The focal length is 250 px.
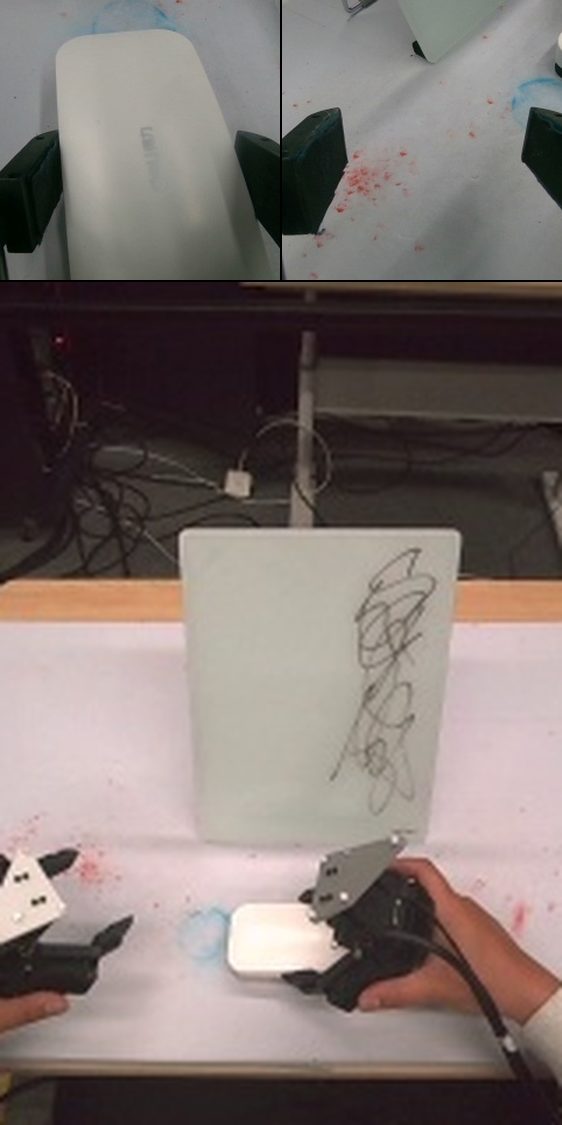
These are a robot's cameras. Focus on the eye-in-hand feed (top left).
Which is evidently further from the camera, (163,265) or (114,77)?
(114,77)

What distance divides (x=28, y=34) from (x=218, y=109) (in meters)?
0.11

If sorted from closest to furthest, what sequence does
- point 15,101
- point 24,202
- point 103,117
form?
point 24,202 → point 103,117 → point 15,101

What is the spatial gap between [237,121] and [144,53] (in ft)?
0.20

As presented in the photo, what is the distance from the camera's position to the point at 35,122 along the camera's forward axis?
0.12m

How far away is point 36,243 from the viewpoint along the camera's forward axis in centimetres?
7.0

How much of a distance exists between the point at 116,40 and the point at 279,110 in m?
0.09

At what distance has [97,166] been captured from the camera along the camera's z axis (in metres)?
0.08

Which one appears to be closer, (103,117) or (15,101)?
(103,117)

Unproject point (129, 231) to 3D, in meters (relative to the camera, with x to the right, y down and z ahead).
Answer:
(-0.003, 0.027, 0.074)

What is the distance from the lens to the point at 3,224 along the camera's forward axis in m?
0.07

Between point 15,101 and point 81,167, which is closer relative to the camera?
point 81,167

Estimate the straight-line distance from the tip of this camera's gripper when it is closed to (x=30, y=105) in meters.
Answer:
0.06

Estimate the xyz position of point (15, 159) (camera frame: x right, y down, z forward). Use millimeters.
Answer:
(-36, 6, 72)

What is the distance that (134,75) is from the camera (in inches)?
3.70

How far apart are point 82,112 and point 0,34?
0.09m

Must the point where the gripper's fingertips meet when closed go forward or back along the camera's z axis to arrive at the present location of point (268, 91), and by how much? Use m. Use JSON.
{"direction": "forward", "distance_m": 0.026}

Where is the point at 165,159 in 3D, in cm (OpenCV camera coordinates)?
(0.8, 0.6, 8.3)

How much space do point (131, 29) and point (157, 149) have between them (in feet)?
0.31

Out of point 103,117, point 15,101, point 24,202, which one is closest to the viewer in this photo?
point 24,202

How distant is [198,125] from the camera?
0.09m

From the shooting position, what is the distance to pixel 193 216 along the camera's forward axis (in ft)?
0.25

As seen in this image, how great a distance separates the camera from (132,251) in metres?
0.07

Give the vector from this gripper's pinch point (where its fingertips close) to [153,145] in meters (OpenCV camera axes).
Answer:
(0.001, -0.005, -0.028)

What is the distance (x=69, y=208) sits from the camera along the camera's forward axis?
0.08 m

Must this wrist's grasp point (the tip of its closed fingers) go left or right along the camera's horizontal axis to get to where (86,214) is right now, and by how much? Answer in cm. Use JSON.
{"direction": "left", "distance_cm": 1.9}
